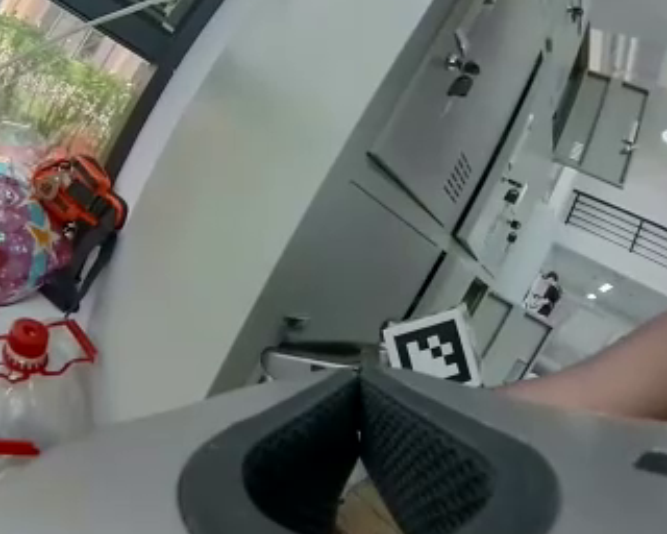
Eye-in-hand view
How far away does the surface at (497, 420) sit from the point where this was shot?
7.2 centimetres.

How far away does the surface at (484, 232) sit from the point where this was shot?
61.1 centimetres.

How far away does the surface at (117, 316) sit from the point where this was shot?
48.3 centimetres.

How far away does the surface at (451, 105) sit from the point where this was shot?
33.0 centimetres.

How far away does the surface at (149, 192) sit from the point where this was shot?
51.2 centimetres.

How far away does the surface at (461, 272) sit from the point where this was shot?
63.8 centimetres.

